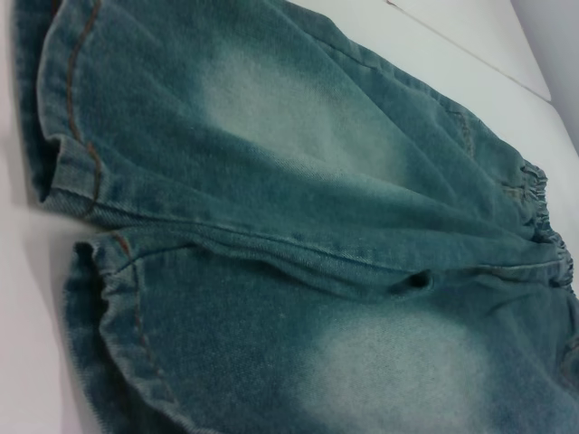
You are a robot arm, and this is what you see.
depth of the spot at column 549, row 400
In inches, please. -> 15.2 inches
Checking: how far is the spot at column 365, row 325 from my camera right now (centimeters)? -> 29.6 centimeters
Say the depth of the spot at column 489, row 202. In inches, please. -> 18.2 inches
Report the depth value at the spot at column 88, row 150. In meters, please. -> 0.207 meters
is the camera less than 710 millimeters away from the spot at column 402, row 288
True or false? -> true
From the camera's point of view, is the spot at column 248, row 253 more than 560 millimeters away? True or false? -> false
